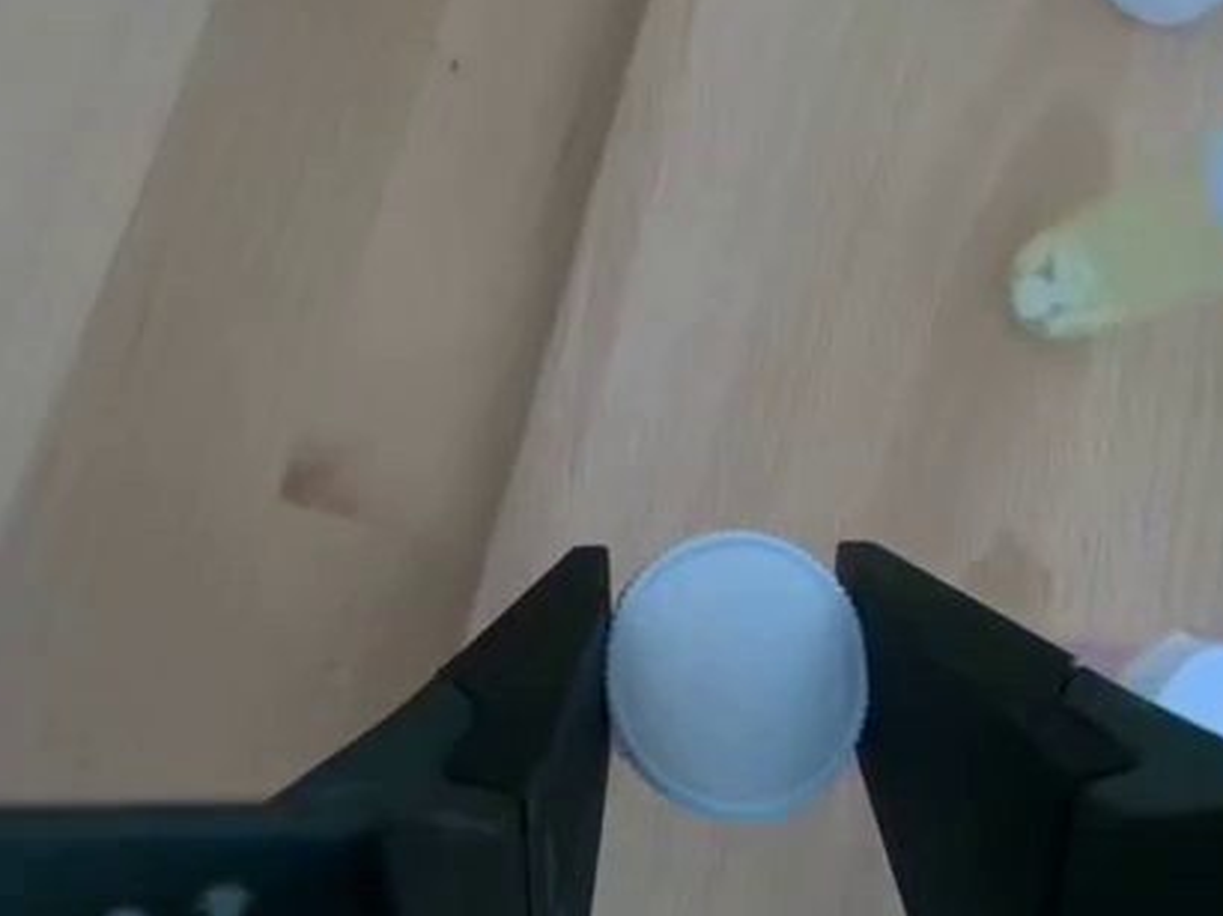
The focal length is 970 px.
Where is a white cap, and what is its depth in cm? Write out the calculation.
Position in the image: (735, 666)
Endpoints: (736, 532), (736, 819)
Span in the image = 819 - 532 = 287 px
Physical span: about 2.7 cm
Distance from the camera = focal length * physical span / span in the image = 970 * 2.7 / 287 = 9.1 cm
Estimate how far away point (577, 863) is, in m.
0.08
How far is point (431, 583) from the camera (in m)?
0.20
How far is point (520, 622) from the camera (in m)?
0.08
